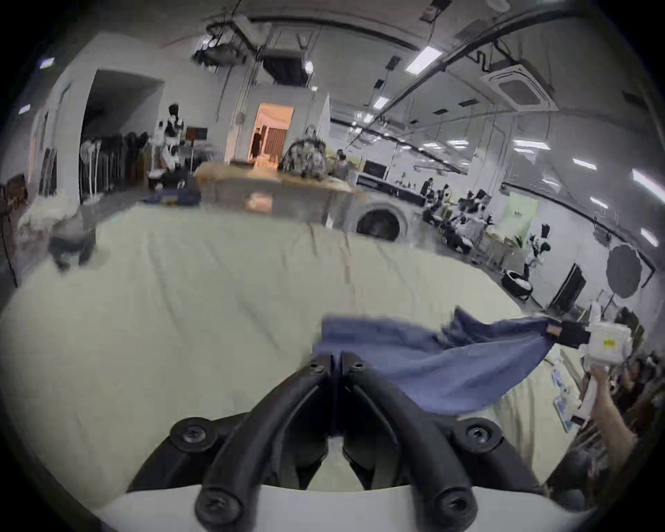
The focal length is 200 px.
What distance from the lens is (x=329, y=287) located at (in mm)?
472

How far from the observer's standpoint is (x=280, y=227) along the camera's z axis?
0.695 meters

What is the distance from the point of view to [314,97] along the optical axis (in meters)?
4.272

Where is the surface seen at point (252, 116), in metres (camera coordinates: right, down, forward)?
(-2.226, -4.178, 4.134)

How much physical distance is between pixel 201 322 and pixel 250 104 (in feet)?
20.624

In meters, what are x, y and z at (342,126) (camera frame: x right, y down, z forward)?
(0.271, -4.027, 4.729)

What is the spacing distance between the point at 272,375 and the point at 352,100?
6.446m

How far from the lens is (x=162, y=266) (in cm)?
33.7

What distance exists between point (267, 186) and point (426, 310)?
2.877ft

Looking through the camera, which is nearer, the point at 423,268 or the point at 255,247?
the point at 255,247

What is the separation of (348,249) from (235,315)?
0.471m

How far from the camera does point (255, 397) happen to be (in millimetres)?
215

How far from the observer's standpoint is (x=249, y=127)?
4.284 meters

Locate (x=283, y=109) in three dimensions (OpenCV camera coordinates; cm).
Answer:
(-142.3, -449.5, 435.9)

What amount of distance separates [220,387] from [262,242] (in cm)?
42.5

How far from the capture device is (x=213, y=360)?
0.236m

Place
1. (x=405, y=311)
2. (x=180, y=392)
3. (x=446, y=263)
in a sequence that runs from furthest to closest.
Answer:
1. (x=446, y=263)
2. (x=405, y=311)
3. (x=180, y=392)

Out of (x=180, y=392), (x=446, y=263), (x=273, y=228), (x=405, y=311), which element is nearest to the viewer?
(x=180, y=392)

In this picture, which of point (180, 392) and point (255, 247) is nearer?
point (180, 392)

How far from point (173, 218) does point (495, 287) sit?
153.8cm

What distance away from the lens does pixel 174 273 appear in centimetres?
33.7

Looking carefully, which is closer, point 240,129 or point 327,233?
point 327,233

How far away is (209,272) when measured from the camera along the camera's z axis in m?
0.379
